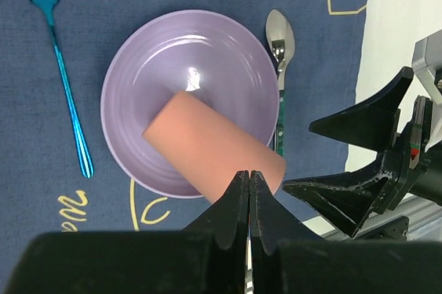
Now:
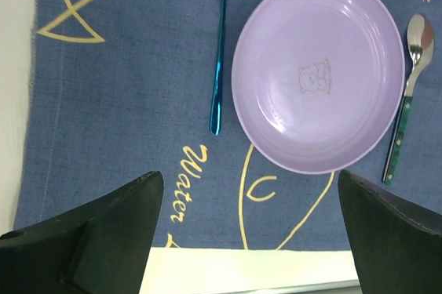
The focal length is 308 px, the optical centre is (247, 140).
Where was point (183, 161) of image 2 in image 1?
[62, 211]
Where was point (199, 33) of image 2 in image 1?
[37, 83]
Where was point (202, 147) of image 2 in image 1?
[78, 192]
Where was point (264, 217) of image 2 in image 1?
hidden
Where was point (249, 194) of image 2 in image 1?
[143, 220]
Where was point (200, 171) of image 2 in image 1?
[84, 214]
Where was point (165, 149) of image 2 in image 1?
[37, 205]
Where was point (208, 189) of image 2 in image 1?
[98, 227]
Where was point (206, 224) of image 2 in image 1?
hidden
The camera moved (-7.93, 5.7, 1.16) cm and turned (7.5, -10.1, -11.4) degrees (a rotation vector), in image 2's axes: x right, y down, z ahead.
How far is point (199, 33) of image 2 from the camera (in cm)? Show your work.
In image 1: (37, 83)
Lens distortion: small
Corrected for the turn = (37, 83) rotated by (-7.5, 10.1, 11.4) degrees = (121, 96)
Shift in x = 121 - 199 = -78 px
Pixels from centre = 121 - 247 = -126 px
Depth = (focal length * move right - pixels from centre * move ahead) / shift = (308 * (-7.93) - (-126) * 1.16) / (-78) = (-2442.44 - (-146.16)) / (-78) = -2296.28 / (-78) = 29.4 cm
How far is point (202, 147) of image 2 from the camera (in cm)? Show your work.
In image 1: (78, 192)
Lens distortion: small
Corrected for the turn = (78, 192) rotated by (-7.5, 10.1, 11.4) degrees = (130, 201)
Shift in x = 130 - 202 = -72 px
Pixels from centre = 130 - 247 = -117 px
Depth = (focal length * move right - pixels from centre * move ahead) / shift = (308 * (-7.93) - (-117) * 1.16) / (-72) = (-2442.44 - (-135.72)) / (-72) = -2306.72 / (-72) = 32.0 cm
